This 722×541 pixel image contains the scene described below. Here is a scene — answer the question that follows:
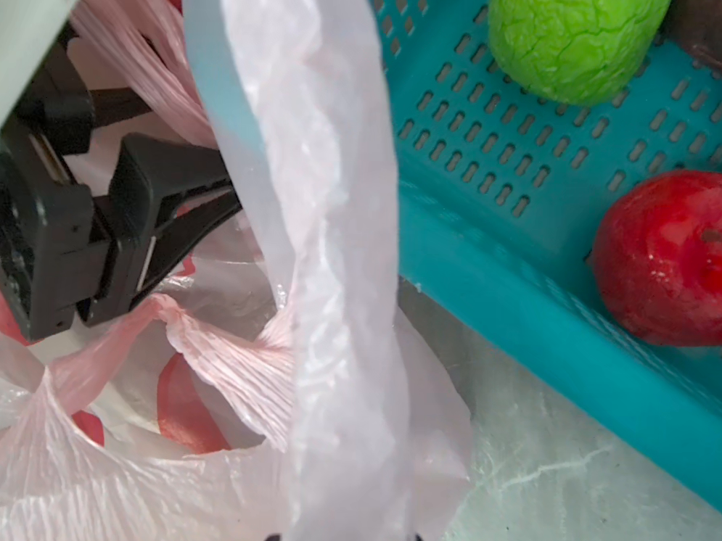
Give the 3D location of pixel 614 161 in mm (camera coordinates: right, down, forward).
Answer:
(113, -45, 225)

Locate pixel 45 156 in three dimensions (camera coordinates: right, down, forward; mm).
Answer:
(-83, -28, 126)

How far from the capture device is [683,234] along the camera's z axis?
0.177 m

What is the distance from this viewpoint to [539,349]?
5.29 inches

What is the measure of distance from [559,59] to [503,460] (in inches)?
6.25

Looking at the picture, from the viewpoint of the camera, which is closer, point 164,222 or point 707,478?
point 707,478

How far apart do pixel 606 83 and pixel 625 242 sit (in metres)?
0.063

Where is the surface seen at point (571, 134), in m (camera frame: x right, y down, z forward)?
(0.096, -0.058, 0.230)

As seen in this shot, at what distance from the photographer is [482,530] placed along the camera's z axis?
0.218 meters

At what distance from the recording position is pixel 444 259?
142mm

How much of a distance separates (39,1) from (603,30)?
17.9 centimetres

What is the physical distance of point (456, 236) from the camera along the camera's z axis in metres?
0.141

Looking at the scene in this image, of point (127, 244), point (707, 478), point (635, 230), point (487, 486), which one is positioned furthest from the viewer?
point (487, 486)

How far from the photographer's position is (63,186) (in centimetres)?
12.4

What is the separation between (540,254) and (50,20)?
19.6 cm

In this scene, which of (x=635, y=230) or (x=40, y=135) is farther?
(x=635, y=230)

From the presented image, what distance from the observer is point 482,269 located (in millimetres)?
139

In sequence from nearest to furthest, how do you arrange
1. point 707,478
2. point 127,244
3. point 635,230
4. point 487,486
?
point 707,478, point 127,244, point 635,230, point 487,486

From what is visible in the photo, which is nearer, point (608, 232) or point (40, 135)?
point (40, 135)

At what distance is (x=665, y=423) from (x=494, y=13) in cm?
16.0

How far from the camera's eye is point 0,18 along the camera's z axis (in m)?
0.106

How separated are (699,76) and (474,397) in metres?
0.164

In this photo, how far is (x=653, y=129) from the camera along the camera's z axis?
0.734 feet
